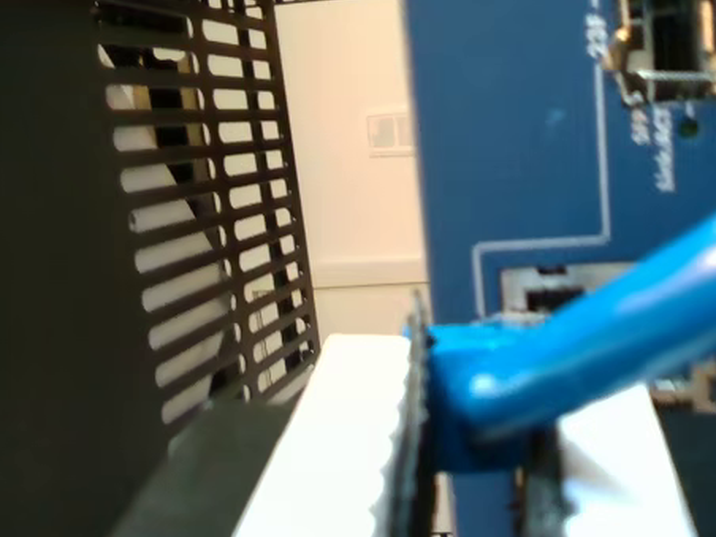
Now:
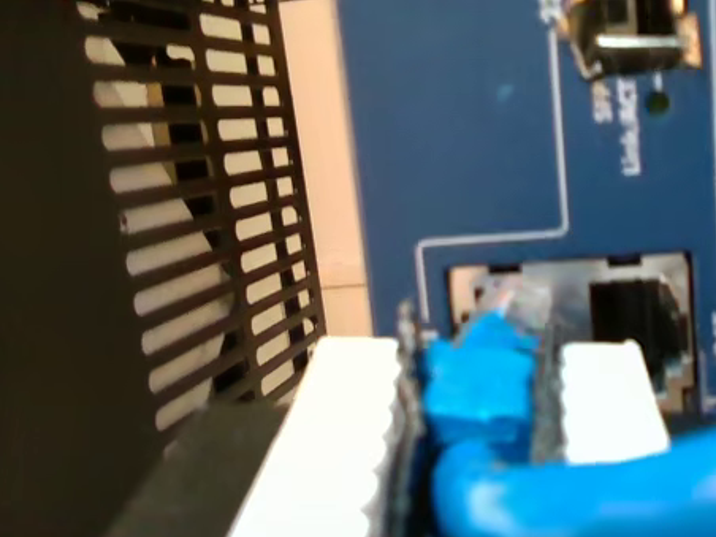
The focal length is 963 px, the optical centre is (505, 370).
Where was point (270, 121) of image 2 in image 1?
[264, 124]
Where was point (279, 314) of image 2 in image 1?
[274, 313]
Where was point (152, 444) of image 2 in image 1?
[156, 441]
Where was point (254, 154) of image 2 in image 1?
[250, 156]
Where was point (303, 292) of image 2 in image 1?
[296, 292]
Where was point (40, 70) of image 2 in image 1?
[57, 74]
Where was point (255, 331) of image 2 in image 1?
[252, 329]
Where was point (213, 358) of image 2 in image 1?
[213, 355]
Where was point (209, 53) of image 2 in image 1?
[211, 57]
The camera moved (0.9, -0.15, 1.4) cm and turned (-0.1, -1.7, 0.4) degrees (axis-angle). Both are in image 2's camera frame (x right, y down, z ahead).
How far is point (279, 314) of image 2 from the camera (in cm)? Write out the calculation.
Same point in image 1: (274, 313)
Lens distortion: small
Without the rotation = (274, 313) rotated by (0.1, 1.7, -0.4) degrees = (304, 313)
Shift in x = 304 − 279 = 25 px
Pixels from centre = 304 − 505 = -201 px
Depth = (focal length × move right − pixels from centre × move ahead) ÷ shift = (963 × 0.9 − (-201) × 1.4) ÷ 25 = (866.7 − (-281.4)) ÷ 25 = 1148.1 ÷ 25 = 45.9 cm
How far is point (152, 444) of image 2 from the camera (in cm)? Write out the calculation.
Same point in image 1: (156, 441)
Lens distortion: small
Without the rotation = (156, 441) rotated by (0.1, 1.7, -0.4) degrees = (189, 441)
Shift in x = 189 − 152 = 37 px
Pixels from centre = 189 − 505 = -316 px
Depth = (focal length × move right − pixels from centre × move ahead) ÷ shift = (963 × 0.9 − (-316) × 1.4) ÷ 37 = (866.7 − (-442.4)) ÷ 37 = 1309.1 ÷ 37 = 35.4 cm
